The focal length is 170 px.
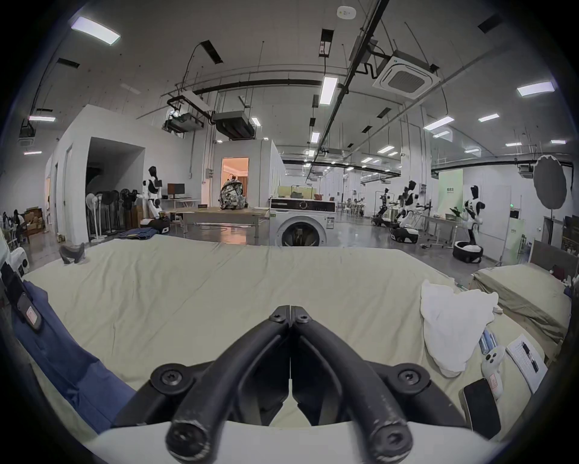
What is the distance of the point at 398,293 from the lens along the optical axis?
0.47 meters

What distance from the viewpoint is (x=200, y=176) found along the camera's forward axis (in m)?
5.40

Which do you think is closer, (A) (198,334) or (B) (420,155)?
(A) (198,334)

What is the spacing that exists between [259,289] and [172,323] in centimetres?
27.5

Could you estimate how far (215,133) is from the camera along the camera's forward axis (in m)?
5.61

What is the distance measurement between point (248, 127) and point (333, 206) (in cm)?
532.6

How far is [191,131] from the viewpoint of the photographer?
5.02 meters

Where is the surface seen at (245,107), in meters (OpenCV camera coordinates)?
(-1.874, -5.349, 5.986)

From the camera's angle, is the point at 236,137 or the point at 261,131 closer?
the point at 236,137

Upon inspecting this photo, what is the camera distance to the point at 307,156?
7709 millimetres

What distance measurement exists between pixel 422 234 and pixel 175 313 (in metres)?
6.23

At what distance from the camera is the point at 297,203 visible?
57.37 inches

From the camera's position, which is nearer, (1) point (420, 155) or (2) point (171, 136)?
(2) point (171, 136)

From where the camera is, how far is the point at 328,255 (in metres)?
0.84

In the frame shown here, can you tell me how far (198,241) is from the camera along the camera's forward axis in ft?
3.18

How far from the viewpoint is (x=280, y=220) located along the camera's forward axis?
1.49 m

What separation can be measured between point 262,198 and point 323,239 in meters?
5.12

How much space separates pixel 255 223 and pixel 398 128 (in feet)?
24.85

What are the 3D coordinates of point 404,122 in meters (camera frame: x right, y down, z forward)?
(4.503, -4.304, 4.820)

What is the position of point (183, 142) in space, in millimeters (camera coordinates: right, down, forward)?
(-3877, -3278, 4925)

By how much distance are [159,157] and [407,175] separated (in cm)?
853.0

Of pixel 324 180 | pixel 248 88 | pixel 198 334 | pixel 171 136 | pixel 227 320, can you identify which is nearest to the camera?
pixel 198 334

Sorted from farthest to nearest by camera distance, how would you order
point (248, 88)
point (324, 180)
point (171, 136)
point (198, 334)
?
1. point (324, 180)
2. point (248, 88)
3. point (171, 136)
4. point (198, 334)
